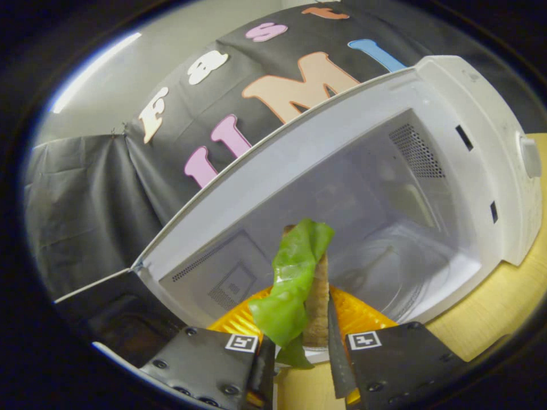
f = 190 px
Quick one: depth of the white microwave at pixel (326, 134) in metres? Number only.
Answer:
0.09
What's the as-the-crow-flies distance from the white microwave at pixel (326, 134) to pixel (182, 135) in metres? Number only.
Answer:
0.75
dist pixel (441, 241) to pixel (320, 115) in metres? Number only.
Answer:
0.21
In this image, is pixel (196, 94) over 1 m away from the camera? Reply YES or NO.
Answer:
NO.
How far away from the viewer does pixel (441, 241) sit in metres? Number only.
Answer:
0.14
